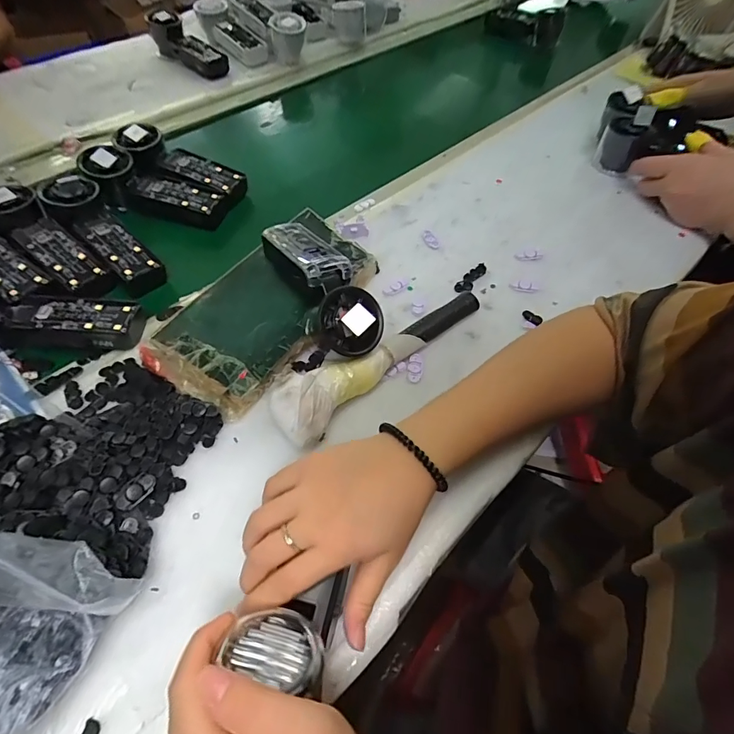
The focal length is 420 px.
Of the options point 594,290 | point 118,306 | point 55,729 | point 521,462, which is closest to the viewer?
point 55,729

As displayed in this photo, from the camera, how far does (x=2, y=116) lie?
0.629m

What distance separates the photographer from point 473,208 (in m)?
0.521

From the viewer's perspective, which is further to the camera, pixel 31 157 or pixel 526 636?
pixel 31 157

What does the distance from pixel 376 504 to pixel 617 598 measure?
17.8 cm

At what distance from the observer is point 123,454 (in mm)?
324

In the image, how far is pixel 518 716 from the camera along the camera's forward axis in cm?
38.5

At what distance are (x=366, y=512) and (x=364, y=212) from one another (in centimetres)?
37.9

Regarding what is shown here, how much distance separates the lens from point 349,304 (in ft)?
1.160

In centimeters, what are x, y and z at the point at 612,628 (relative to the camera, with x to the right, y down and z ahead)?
(16.4, 17.4, 28.2)

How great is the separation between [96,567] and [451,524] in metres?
0.233

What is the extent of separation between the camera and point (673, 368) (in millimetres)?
272

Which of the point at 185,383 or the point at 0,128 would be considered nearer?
the point at 185,383

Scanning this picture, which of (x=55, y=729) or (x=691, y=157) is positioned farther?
(x=691, y=157)

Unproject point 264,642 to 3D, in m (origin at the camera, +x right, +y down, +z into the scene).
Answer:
(-0.052, 0.141, 0.215)

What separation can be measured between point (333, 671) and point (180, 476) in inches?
6.83

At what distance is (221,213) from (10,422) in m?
0.308

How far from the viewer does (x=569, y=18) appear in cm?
87.4

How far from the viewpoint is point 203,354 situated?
36.6 cm

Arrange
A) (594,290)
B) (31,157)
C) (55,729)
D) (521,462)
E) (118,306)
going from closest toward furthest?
(55,729), (521,462), (118,306), (594,290), (31,157)

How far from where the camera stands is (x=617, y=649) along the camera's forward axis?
272 millimetres

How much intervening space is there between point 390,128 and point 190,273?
0.579 metres

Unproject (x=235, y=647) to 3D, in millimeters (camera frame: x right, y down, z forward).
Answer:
(-66, 141, 212)
